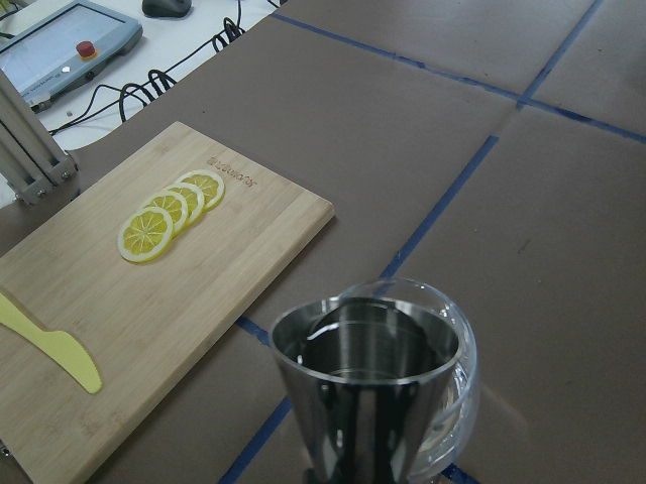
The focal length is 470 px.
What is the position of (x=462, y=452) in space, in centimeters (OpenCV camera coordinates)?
(9.9, 14.8, 33.4)

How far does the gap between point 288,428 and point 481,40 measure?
53.5cm

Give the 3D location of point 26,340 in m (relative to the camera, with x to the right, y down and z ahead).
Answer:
(-0.259, 0.083, 0.409)

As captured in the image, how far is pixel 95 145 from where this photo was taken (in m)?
0.57

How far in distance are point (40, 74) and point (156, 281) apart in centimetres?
64.2

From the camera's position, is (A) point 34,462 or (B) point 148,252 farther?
(B) point 148,252

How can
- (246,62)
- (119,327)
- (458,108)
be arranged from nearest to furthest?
1. (119,327)
2. (458,108)
3. (246,62)

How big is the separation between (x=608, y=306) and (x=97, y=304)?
440 mm

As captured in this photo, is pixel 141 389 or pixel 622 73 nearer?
pixel 141 389

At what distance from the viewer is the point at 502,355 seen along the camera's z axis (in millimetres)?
372

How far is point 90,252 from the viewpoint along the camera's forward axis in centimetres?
46.0

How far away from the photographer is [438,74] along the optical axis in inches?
23.02

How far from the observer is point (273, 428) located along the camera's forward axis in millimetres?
359

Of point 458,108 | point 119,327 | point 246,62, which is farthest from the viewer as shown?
point 246,62

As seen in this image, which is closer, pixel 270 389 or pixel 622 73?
pixel 270 389

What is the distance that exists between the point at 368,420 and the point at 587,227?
35.0cm

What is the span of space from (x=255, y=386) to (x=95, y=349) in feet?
0.47

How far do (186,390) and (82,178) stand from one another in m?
0.30

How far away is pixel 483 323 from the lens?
1.278 ft

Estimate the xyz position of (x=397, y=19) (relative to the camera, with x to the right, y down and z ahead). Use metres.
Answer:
(0.104, -0.320, 0.667)

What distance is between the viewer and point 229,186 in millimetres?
493

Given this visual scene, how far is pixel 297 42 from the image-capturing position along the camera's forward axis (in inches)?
26.01

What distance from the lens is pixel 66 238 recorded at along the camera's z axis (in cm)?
47.4
